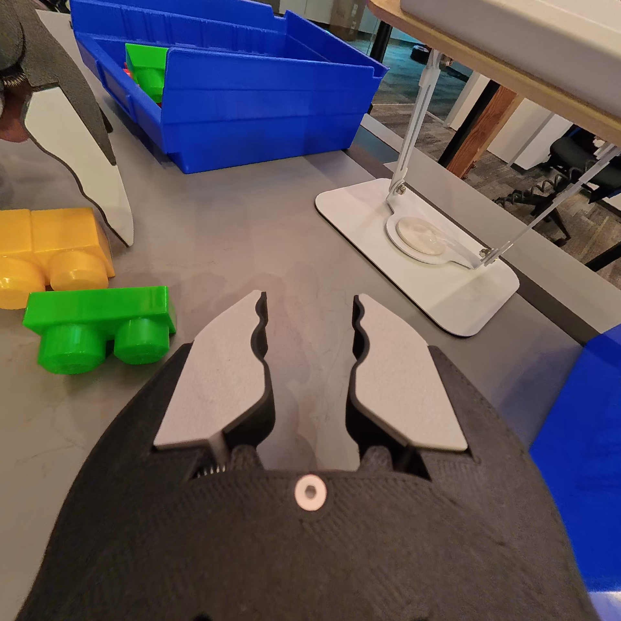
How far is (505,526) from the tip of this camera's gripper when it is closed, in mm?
113

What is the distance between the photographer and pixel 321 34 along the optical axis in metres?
0.374

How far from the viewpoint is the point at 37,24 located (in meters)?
0.130

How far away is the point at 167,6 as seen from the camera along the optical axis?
0.312m

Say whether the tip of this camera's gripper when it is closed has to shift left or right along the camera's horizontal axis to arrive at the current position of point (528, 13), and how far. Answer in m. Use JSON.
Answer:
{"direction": "right", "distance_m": 0.119}

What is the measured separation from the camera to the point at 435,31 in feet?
0.610

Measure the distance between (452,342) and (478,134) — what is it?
103.64 inches

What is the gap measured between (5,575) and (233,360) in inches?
5.14

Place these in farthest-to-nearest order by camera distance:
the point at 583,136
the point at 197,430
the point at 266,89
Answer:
the point at 583,136 > the point at 266,89 > the point at 197,430

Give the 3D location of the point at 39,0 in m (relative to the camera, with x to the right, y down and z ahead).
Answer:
(-1.402, -1.607, 1.350)

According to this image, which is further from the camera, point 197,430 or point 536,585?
point 197,430

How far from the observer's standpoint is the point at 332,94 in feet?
1.013

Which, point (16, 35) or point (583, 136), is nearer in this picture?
point (16, 35)

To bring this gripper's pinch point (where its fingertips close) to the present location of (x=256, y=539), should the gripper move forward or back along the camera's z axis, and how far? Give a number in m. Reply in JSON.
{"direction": "back", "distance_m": 0.101}

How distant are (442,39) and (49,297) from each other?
29.7cm

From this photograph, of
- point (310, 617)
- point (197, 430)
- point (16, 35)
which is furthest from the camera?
point (16, 35)

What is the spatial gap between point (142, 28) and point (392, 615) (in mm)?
512

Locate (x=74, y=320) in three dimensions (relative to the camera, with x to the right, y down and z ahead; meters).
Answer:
(-0.122, 0.005, 0.135)

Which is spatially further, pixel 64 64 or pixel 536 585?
pixel 64 64

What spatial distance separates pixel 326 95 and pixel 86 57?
263 mm

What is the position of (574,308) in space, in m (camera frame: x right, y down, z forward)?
(0.317, -0.003, 0.312)

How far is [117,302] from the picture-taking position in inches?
5.68

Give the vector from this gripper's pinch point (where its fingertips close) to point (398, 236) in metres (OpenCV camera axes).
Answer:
(0.098, -0.075, 0.147)

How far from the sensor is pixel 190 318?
0.605 ft

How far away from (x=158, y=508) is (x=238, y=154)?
33.1cm

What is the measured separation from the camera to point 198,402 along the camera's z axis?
0.072m

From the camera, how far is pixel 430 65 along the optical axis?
0.209 metres
